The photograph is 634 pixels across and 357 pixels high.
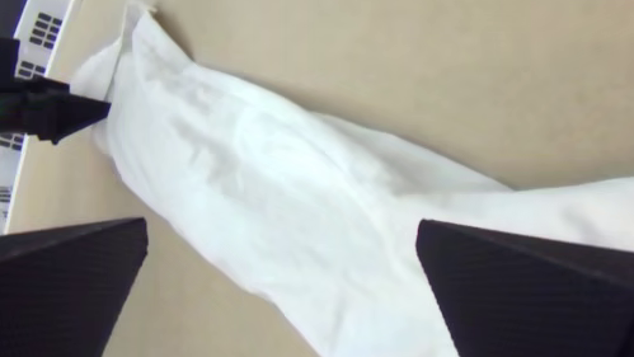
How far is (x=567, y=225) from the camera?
18.4 cm

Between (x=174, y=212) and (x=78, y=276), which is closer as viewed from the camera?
(x=78, y=276)

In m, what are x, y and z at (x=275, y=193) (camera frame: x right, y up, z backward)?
(-0.030, -0.011, -0.318)

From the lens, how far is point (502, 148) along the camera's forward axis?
0.792 ft

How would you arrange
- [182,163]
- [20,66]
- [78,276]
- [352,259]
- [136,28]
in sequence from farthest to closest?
[20,66] > [136,28] > [182,163] > [352,259] > [78,276]

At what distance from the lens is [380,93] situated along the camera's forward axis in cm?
28.9

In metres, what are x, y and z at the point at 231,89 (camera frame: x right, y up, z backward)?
(-0.070, 0.073, -0.350)

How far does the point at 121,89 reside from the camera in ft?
1.437

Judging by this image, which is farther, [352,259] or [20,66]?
[20,66]

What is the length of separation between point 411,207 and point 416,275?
40 mm

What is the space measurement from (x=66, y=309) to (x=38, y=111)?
0.388 meters

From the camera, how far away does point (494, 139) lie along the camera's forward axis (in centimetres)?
24.4

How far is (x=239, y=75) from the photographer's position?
362mm

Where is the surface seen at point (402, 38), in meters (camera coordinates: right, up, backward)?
(0.059, 0.094, -0.283)

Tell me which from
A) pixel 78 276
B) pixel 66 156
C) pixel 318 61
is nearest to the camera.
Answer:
pixel 78 276

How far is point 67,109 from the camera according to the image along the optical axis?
388 millimetres

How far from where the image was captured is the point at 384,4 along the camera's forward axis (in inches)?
11.48

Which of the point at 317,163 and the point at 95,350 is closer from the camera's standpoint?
the point at 95,350

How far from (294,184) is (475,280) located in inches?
9.09

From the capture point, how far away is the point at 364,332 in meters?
0.264

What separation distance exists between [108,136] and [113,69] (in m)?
0.081

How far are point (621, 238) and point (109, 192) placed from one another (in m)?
0.477

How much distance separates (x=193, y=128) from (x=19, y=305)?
32.3cm
